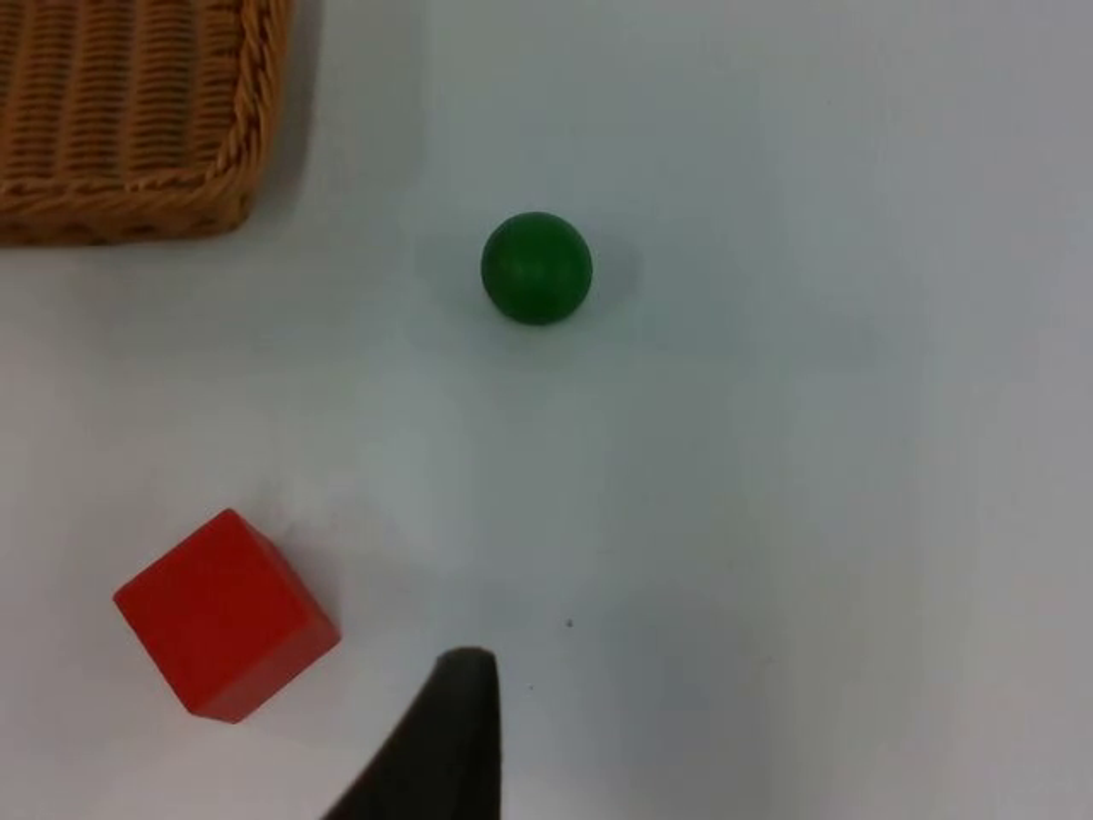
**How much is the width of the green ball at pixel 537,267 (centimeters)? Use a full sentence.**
A grasp on the green ball at pixel 537,267 requires a jaw opening of about 4.4 centimeters.

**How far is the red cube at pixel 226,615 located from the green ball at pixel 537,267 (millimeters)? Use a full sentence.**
Taking depth into account, the red cube at pixel 226,615 and the green ball at pixel 537,267 are 168 millimeters apart.

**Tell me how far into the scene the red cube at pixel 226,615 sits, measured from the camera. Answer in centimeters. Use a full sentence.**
The red cube at pixel 226,615 appears at a camera distance of 34.1 centimeters.

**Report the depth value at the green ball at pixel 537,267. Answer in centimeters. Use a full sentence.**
Along the camera's viewing axis, the green ball at pixel 537,267 is 39.6 centimeters out.

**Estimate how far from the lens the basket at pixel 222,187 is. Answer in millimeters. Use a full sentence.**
The basket at pixel 222,187 lies at roughly 374 millimeters from the camera.

